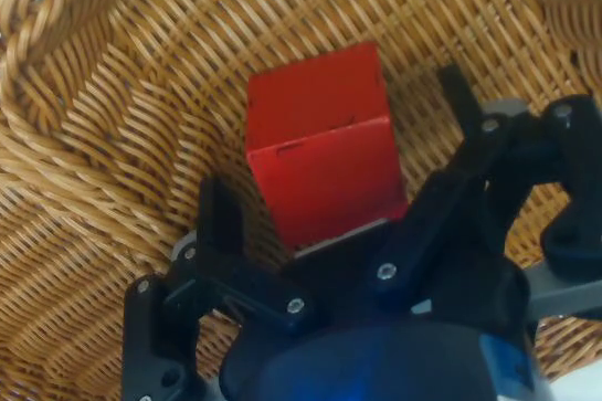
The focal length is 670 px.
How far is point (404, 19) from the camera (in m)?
0.251
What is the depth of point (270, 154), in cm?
22.7
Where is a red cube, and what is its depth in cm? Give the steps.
Position in the image: (320, 145)
Opposite edges: (249, 163), (392, 130)
Size in the image = √((392 - 249)² + (163 - 130)²) = 147 px
True size ≈ 4.9 cm
Depth = focal length × true size / size in the image = 670 × 4.9 / 147 = 22.3 cm
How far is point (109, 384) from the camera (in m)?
0.420
